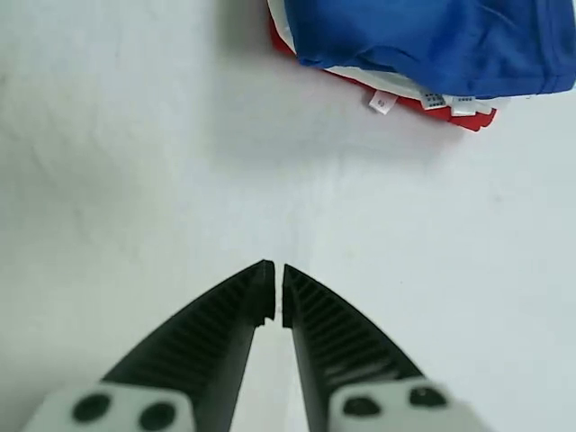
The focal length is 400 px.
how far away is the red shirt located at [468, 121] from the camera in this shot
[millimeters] 253
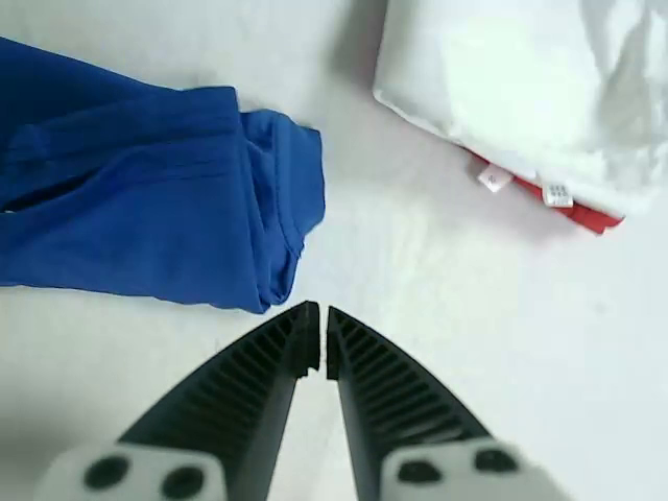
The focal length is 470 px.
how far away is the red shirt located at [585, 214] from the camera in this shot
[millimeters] 240
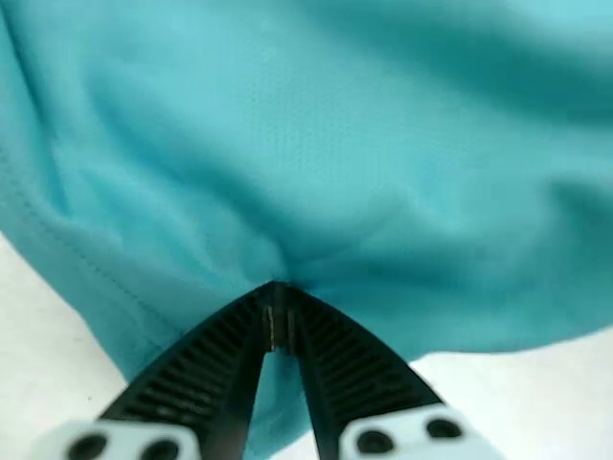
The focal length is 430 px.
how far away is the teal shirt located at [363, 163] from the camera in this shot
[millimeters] 109
